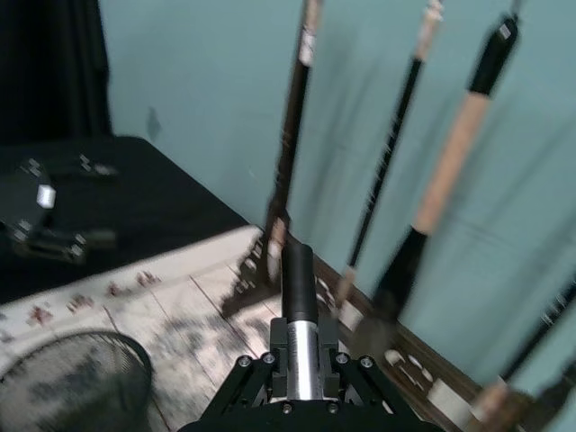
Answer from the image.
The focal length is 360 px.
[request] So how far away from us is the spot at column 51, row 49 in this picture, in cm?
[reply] The camera is 79.3 cm from the spot at column 51, row 49.
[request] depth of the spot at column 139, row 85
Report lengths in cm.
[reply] 70.9 cm.
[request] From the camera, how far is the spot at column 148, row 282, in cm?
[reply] Its depth is about 40.0 cm.
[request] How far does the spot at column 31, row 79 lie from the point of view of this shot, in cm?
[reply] 79.7 cm.
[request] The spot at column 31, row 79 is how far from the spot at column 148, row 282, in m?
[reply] ~0.696 m
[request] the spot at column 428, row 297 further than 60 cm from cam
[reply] no
